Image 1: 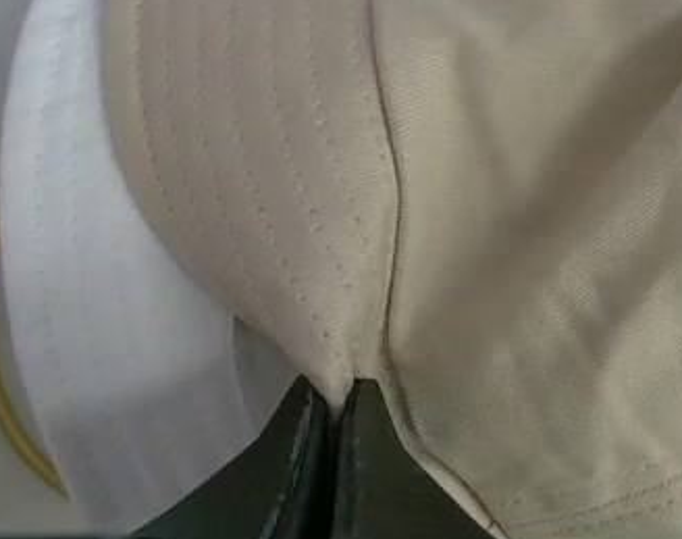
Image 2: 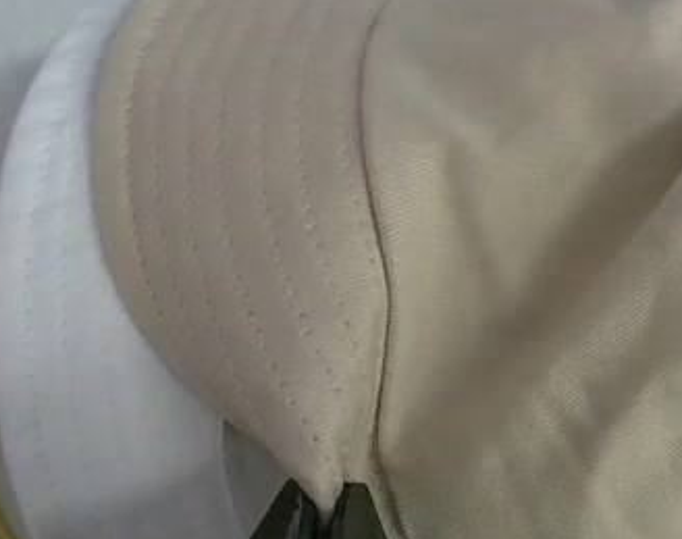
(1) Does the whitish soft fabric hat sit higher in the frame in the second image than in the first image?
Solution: no
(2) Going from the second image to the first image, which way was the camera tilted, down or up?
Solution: down
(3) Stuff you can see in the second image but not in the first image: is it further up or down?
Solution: up
